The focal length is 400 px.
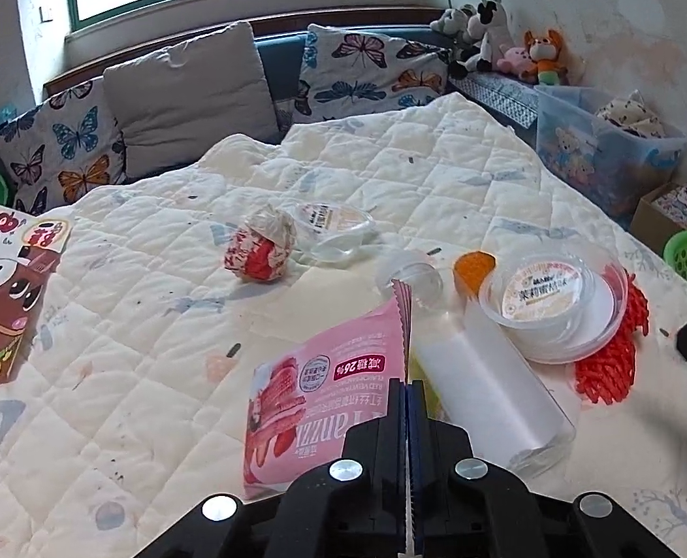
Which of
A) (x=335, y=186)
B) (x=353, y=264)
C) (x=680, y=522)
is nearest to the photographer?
(x=680, y=522)

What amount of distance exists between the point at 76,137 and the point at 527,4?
182.5cm

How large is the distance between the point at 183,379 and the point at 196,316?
0.06 meters

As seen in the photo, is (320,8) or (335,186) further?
(320,8)

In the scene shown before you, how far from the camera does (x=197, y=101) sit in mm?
1297

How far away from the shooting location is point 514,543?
52mm

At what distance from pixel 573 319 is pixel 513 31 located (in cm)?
164.4

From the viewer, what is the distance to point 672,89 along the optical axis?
0.78m

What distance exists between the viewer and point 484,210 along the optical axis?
14.97 inches

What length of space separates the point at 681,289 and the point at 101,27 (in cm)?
252.2

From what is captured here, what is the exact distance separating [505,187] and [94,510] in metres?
0.48

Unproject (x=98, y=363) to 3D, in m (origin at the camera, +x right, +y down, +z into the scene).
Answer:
(-0.198, 0.064, 0.273)

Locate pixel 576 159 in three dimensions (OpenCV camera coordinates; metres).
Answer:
(0.642, -0.343, 0.954)

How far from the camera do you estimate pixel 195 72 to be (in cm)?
125.4

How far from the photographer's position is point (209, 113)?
1.33 meters

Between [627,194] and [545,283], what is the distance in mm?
896

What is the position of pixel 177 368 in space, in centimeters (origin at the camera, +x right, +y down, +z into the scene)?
(-11.9, 6.2, 26.3)

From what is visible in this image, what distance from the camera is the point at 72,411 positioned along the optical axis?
240 mm

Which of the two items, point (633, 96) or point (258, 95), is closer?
point (633, 96)

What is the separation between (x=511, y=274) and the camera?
238 millimetres

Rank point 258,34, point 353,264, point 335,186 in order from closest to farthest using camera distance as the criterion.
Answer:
1. point 353,264
2. point 335,186
3. point 258,34

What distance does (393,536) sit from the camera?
0.212ft

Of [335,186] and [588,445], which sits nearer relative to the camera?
[588,445]
